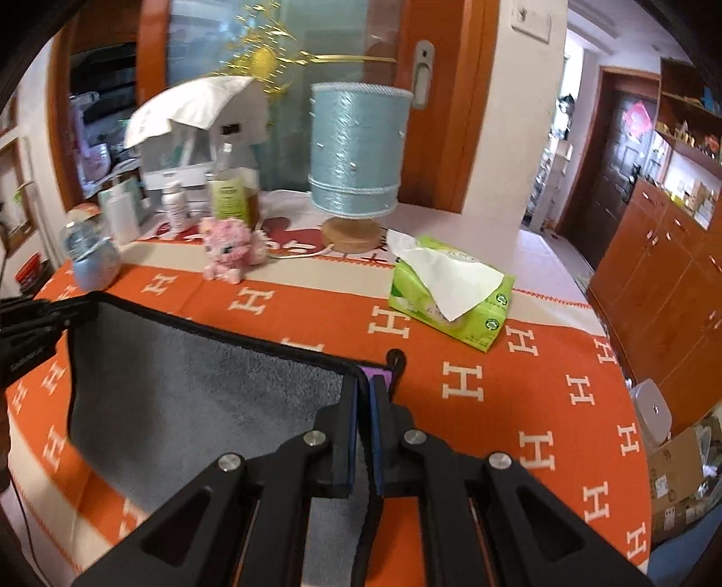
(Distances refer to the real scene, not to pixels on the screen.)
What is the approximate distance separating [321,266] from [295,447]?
33.2cm

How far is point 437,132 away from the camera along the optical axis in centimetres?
47.5

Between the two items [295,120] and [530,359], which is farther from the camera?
[295,120]

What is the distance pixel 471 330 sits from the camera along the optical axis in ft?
0.920

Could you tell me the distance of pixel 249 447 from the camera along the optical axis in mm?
184

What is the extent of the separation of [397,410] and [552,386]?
10.75 inches

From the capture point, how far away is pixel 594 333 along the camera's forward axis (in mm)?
328

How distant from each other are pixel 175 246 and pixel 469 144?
60.9cm

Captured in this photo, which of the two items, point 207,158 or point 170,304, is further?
point 207,158

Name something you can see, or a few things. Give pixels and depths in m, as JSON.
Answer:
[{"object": "blue lamp", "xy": [356, 154], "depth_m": 0.302}, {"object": "green tissue pack", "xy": [451, 294], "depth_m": 0.262}]

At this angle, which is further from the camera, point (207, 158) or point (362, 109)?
point (207, 158)

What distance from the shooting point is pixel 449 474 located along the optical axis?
6.1 centimetres

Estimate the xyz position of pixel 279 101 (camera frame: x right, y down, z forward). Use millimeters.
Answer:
(-186, -473, 471)

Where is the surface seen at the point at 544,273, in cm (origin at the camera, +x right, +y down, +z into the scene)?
(34.2, -6.9, 43.4)

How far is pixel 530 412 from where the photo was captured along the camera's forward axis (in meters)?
0.238

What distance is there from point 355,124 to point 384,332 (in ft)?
0.821

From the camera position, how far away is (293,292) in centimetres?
34.2

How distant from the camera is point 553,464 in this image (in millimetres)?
194
